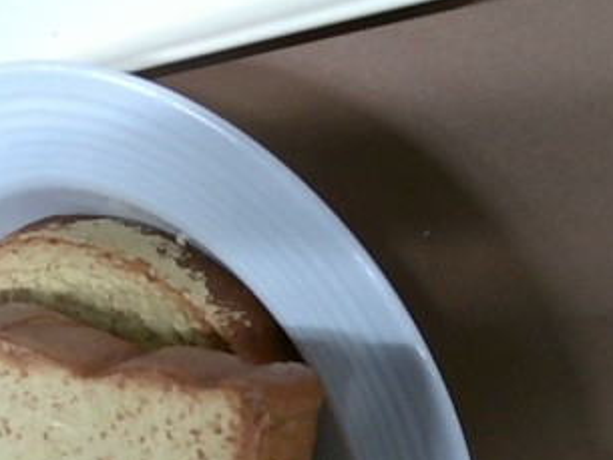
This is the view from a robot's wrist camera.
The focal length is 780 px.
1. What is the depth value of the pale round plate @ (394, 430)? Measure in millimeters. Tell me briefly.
Estimated at 163 mm.
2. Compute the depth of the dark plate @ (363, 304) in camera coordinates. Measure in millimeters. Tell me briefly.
I don't see the dark plate anywhere in the frame.
